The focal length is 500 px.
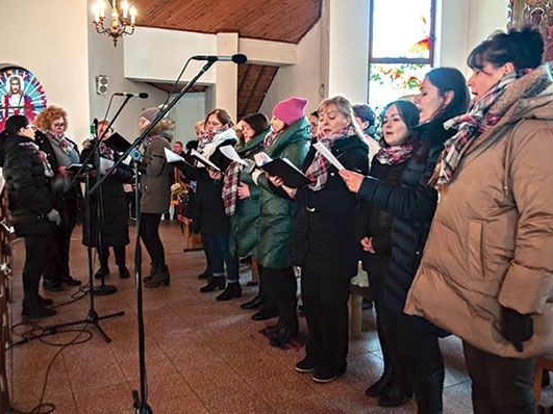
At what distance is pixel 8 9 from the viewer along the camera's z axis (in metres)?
5.88

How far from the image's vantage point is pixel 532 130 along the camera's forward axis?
123 centimetres

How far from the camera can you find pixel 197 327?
121 inches

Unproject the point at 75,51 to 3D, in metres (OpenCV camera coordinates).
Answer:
(-2.51, -1.94, 6.18)

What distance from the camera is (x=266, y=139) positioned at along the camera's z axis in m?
2.96

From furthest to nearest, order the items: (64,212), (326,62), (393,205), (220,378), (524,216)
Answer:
(326,62) → (64,212) → (220,378) → (393,205) → (524,216)

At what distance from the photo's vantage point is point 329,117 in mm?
2149

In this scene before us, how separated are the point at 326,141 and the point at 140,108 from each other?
22.0 feet

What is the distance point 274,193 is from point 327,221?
0.45m

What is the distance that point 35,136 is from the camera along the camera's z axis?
12.2 ft

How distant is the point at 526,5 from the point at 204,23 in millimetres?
4606

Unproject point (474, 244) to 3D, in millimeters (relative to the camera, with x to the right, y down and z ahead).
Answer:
(523, 100, 1309)

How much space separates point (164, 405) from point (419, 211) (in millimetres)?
1387

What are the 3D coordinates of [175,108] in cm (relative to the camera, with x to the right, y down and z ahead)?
(-207, -201, 1013)

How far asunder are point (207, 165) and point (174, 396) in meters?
1.50

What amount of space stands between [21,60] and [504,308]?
632 cm

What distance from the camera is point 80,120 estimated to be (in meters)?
6.24

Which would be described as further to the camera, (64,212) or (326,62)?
(326,62)

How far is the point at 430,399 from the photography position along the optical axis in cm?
169

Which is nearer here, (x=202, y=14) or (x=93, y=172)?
(x=93, y=172)

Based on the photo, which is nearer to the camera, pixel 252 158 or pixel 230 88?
pixel 252 158

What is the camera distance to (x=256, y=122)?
3121 millimetres

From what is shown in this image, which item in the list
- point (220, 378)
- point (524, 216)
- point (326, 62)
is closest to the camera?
point (524, 216)
